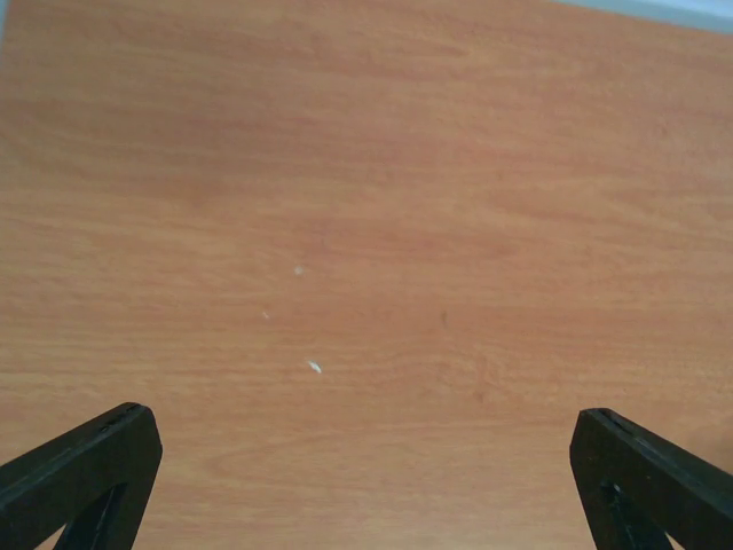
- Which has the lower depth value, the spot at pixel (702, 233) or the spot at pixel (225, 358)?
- the spot at pixel (225, 358)
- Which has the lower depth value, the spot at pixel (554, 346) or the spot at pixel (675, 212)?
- the spot at pixel (554, 346)
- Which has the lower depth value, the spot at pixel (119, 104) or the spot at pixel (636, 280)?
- the spot at pixel (119, 104)
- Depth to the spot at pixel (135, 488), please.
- ~0.086 meters
